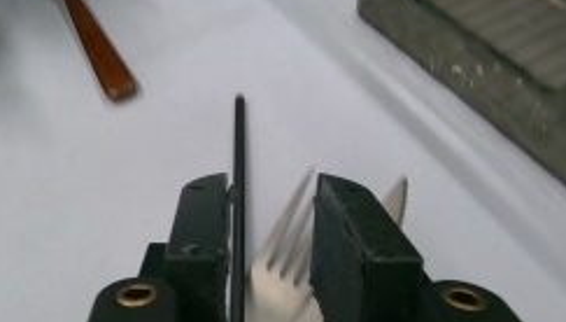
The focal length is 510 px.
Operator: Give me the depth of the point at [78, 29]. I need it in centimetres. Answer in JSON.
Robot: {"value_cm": 26.5}
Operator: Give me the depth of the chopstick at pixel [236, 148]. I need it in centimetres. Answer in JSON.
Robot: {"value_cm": 21.5}
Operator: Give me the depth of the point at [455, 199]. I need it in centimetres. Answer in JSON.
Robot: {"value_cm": 20.1}
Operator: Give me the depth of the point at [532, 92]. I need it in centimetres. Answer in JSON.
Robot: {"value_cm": 19.6}
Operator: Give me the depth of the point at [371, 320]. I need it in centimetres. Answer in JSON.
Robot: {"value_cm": 7.3}
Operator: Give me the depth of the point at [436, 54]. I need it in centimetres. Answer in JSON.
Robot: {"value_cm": 23.0}
